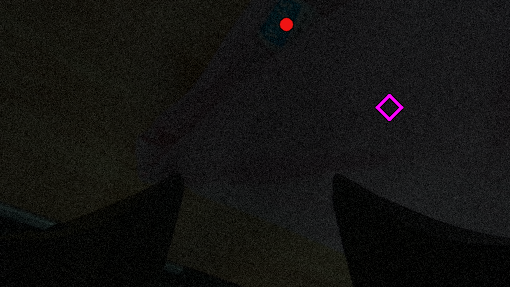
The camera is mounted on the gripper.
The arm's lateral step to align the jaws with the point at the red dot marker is fourteen millimetres to the right.
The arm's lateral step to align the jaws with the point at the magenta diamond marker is seventy-nine millimetres to the right.
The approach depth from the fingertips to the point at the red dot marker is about forty-six millimetres.
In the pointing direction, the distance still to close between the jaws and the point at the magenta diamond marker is thirty-six millimetres.
